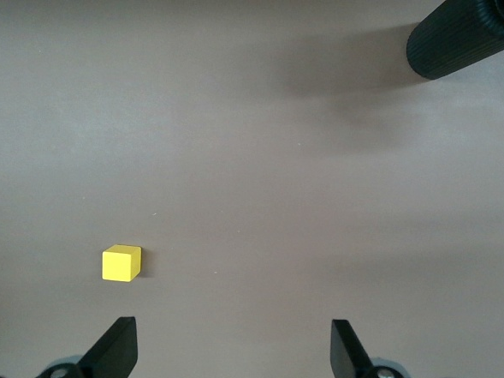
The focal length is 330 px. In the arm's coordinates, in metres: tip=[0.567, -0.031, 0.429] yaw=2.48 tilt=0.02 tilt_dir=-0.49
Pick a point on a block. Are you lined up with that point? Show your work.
Block: at (121, 259)
Going straight down, the gripper lands at: (256, 211)
Gap right in the image ≈ -0.225 m
Gap up in the image ≈ -0.072 m
Image right, in the arm's axes = (cos(yaw), sin(yaw)) = (cos(2.48), sin(2.48)) = (-0.789, 0.614)
Image up, in the arm's axes = (-sin(yaw), cos(yaw)) = (-0.614, -0.789)
Move = gap right · image right + gap up · image up = -0.225 · (-0.789, 0.614) + (-0.072) · (-0.614, -0.789) = (0.222, -0.081) m
Goal = tip + move = (0.567, -0.031) + (0.222, -0.081) = (0.789, -0.112) m
Distance to move = √(0.222² + (-0.081)²) = 0.236 m
Lined up (within 0.02 m)? 0.236 ≥ 0.02, so no
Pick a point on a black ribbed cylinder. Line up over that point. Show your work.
Black ribbed cylinder: at (465, 32)
Going straight down, the gripper lands at: (256, 211)
Gap right in the image ≈ 0.252 m
Gap up in the image ≈ 0.234 m
Image right, in the arm's axes = (cos(yaw), sin(yaw)) = (cos(2.48), sin(2.48)) = (-0.789, 0.614)
Image up, in the arm's axes = (-sin(yaw), cos(yaw)) = (-0.614, -0.789)
Move = gap right · image right + gap up · image up = 0.252 · (-0.789, 0.614) + 0.234 · (-0.614, -0.789) = (-0.343, -0.030) m
Goal = tip + move = (0.567, -0.031) + (-0.343, -0.030) = (0.224, -0.061) m
Distance to move = √((-0.343)² + (-0.030)²) = 0.344 m
Lined up before the move (within 0.02 m)? 0.344 ≥ 0.02, so no
